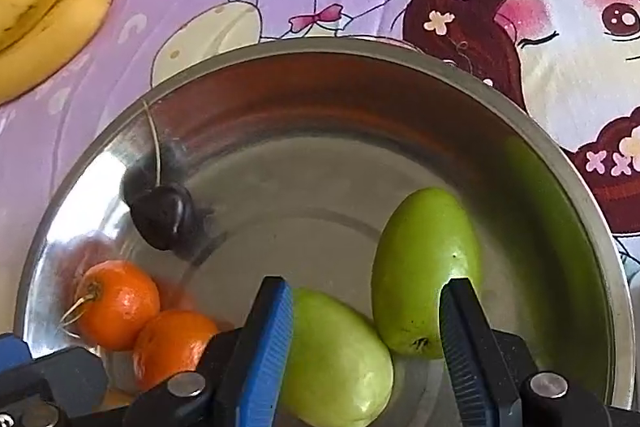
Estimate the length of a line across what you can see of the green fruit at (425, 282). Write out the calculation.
True size ≈ 5.6 cm
Edge pixels: (415, 354), (439, 188)
Apparent size = √((439 − 415)² + (354 − 188)²) = 168 px
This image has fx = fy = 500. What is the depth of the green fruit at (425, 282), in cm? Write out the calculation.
Depth = focal length × true size ÷ apparent size = 500 × 5.6 ÷ 168 = 16.7 cm
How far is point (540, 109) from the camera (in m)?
0.19
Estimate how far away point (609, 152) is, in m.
0.18
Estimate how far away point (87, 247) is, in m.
0.20
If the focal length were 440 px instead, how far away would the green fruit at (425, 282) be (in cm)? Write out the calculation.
Depth = focal length × true size ÷ apparent size = 440 × 5.6 ÷ 168 = 14.7 cm
